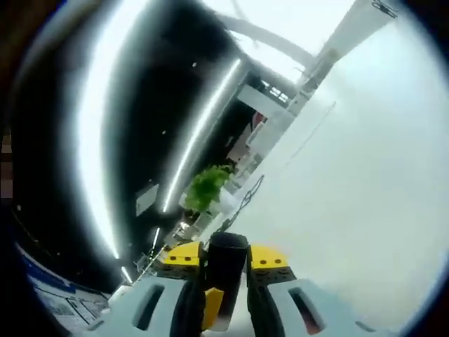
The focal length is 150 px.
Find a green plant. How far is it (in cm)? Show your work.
Location: (206, 187)
Edges: (192, 179), (220, 192)
Size in the image = √((220 − 192)² + (192 − 179)²) = 31 px
Real size ≈ 19.2 cm
Depth = focal length × real size / size in the image = 150 × 19.2 / 31 = 92.9 cm
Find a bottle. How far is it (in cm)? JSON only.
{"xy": [224, 277], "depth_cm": 8.7}
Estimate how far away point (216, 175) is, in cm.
88.9
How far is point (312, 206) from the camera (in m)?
0.19
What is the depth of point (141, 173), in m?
2.85
